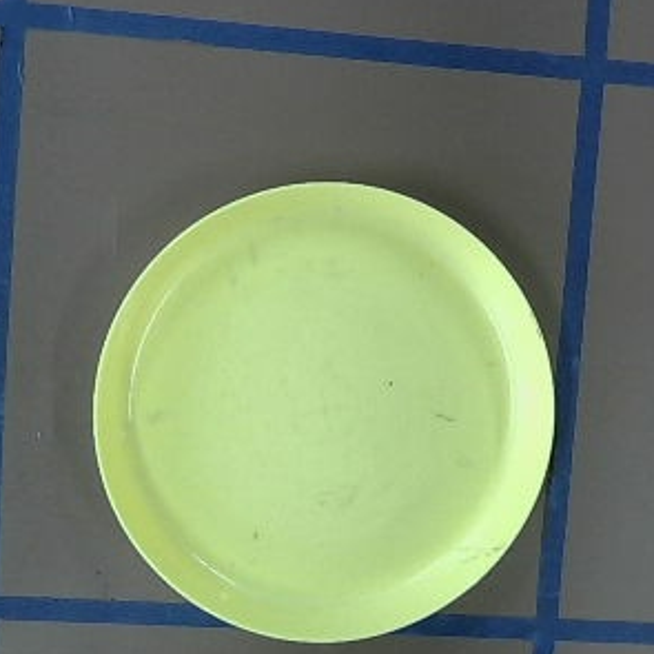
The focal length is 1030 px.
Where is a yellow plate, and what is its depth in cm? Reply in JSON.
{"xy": [327, 395], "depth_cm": 42.4}
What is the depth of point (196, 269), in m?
0.41
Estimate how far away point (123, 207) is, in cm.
41.2
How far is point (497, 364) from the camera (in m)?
0.43
